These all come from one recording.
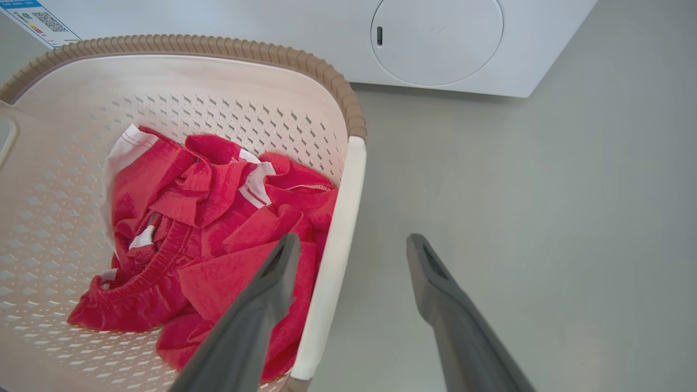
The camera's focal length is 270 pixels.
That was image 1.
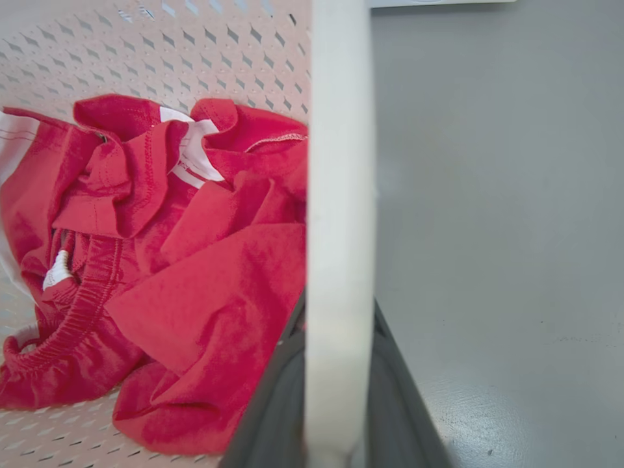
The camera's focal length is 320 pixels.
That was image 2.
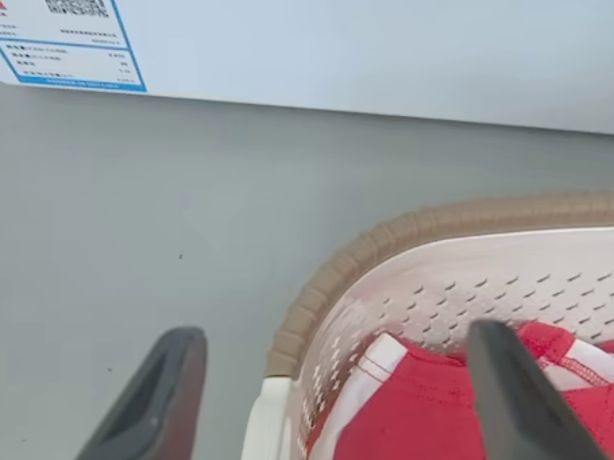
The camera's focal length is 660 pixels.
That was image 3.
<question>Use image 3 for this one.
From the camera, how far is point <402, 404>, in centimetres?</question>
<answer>28.3 centimeters.</answer>
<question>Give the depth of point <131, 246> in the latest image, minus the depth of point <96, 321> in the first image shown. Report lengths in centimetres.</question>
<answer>13.9 centimeters.</answer>
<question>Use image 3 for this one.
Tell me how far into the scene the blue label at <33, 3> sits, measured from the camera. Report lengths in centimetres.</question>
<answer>33.0 centimeters.</answer>
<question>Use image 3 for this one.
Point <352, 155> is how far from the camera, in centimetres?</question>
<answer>38.5 centimeters.</answer>
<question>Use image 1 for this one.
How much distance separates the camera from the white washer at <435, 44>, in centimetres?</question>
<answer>24.1 centimeters.</answer>
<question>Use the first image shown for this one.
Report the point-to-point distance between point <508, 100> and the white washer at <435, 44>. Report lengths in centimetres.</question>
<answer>9.5 centimeters.</answer>
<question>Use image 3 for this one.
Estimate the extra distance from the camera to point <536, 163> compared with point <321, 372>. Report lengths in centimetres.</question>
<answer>13.9 centimeters.</answer>
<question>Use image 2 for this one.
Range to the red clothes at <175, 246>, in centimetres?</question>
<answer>16.6 centimeters.</answer>
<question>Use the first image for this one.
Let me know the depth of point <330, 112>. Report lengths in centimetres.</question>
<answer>16.2 centimeters.</answer>
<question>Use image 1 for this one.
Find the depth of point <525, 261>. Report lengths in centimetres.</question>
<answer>22.2 centimeters.</answer>
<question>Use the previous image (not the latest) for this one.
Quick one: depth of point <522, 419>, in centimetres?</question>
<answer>14.1 centimeters.</answer>
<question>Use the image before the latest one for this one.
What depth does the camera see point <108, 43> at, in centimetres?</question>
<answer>17.8 centimeters.</answer>
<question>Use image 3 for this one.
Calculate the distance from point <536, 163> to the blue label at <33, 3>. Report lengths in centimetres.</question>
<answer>27.9 centimeters.</answer>
